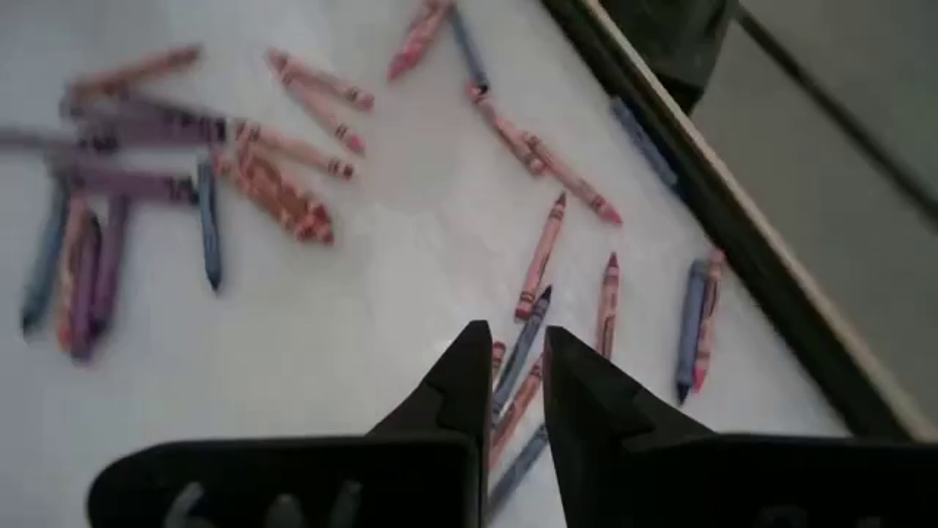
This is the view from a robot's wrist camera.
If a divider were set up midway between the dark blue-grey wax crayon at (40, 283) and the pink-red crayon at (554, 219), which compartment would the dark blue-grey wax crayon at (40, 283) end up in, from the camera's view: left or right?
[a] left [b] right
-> a
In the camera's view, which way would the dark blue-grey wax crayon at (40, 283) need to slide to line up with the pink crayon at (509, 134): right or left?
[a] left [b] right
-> b
